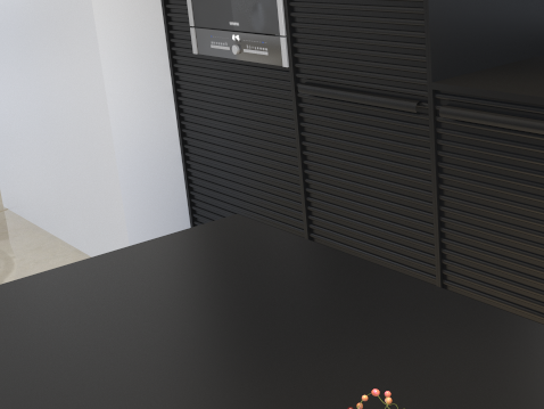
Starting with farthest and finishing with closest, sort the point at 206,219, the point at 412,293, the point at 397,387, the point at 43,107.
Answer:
1. the point at 43,107
2. the point at 206,219
3. the point at 412,293
4. the point at 397,387

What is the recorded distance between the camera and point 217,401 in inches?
42.4

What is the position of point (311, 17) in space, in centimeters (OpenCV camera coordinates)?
(12, -55, 302)

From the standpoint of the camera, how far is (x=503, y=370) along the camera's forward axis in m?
1.08

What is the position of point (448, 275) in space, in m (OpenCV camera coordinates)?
(0.49, 0.20, 2.78)

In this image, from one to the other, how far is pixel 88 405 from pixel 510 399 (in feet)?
1.49

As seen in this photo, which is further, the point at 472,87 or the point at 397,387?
the point at 472,87

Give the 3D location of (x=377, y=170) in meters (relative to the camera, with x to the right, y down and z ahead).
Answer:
(0.30, -0.10, 2.93)

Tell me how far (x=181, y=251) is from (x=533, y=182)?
3.88ft

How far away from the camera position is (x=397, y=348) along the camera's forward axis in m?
1.16

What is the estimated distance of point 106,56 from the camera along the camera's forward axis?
12.0 ft

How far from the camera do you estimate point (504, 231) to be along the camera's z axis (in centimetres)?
257

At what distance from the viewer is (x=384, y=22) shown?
2751mm

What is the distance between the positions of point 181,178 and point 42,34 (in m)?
0.81

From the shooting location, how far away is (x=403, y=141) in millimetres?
2815

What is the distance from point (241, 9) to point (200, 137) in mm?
618

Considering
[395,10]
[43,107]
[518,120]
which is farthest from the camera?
[43,107]

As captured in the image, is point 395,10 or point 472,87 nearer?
point 472,87

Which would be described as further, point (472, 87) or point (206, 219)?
point (206, 219)

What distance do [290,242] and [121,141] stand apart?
2284mm

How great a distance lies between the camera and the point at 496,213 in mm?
2568

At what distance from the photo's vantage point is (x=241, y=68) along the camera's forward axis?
3.40 m

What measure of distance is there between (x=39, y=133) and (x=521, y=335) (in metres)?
3.50
